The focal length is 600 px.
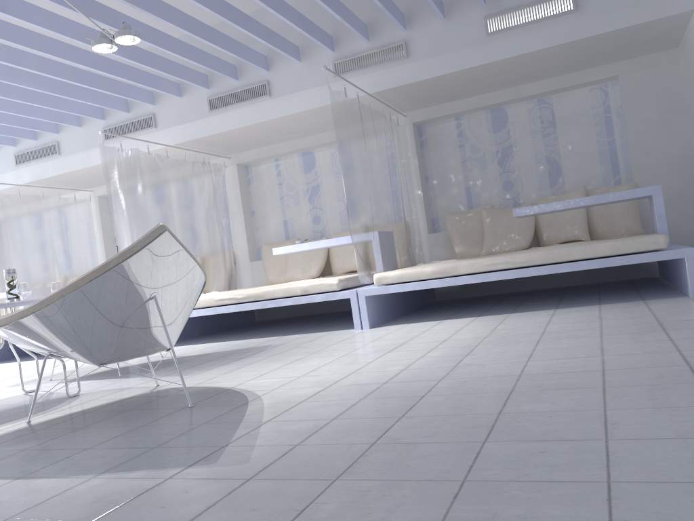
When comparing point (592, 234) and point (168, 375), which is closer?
point (168, 375)

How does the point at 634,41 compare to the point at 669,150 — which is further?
the point at 669,150

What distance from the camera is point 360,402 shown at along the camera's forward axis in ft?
6.84

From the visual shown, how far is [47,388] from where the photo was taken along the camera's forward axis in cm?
366

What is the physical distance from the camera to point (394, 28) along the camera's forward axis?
17.5 ft

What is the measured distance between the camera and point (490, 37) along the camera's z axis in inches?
197

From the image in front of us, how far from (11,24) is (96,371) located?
8.63 feet

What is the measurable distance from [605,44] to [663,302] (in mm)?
2485

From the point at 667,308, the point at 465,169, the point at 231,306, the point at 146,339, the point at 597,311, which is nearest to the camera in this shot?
the point at 146,339

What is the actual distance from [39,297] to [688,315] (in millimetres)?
6727

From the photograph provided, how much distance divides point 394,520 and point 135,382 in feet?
8.51

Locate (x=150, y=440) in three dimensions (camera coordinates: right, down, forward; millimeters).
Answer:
(-644, 589, 1967)

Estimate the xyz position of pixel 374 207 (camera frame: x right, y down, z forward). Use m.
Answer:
(0.23, -0.45, 5.14)

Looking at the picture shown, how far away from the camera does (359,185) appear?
15.8ft

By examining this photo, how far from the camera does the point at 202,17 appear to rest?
5.84m

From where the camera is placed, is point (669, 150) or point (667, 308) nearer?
point (667, 308)

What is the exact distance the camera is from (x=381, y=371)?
263 centimetres

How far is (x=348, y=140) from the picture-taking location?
4.75 meters

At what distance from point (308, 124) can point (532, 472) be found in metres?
5.39

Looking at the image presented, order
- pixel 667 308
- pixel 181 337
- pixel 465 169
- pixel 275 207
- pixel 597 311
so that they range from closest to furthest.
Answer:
pixel 667 308
pixel 597 311
pixel 181 337
pixel 465 169
pixel 275 207

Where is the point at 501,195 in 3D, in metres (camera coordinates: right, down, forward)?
(1.59, -0.67, 6.20)

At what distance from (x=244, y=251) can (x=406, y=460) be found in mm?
5951

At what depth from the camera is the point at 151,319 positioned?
2580mm
